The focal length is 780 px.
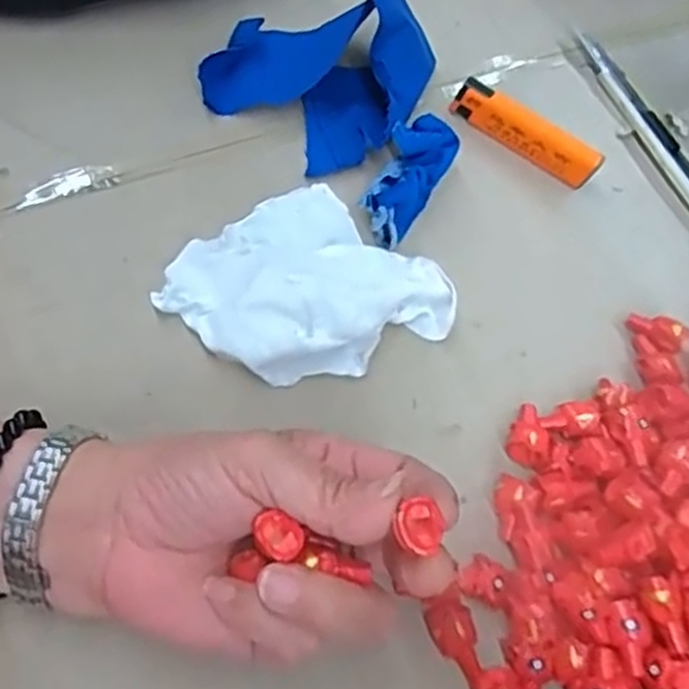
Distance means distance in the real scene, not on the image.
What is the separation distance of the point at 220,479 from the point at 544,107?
300mm

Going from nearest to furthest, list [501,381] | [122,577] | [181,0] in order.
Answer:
[122,577], [501,381], [181,0]

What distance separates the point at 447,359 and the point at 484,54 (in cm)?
19.1

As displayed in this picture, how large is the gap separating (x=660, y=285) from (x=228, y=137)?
0.23 meters

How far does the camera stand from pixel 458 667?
34.3cm

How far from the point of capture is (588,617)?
1.102 ft

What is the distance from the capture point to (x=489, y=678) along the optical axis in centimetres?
33.8

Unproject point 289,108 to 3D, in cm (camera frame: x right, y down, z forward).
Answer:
(-3.0, -12.9, 41.2)

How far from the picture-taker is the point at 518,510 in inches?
14.04

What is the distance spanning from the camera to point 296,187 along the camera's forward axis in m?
0.40

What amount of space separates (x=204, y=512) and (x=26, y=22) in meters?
0.31

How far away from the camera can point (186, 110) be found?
1.320 feet

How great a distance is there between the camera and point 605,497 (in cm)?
36.8

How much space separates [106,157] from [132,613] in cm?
21.9

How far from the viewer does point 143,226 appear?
377 mm

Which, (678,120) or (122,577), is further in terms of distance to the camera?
(678,120)

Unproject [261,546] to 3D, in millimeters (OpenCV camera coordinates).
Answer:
(-31, 67, 281)

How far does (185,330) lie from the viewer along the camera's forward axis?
0.36 m

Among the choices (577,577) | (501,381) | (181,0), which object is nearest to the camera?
(577,577)

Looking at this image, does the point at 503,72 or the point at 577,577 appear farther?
the point at 503,72

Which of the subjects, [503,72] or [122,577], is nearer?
[122,577]

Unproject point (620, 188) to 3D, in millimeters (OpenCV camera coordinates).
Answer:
(145, -88, 447)

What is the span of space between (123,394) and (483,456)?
0.16 metres
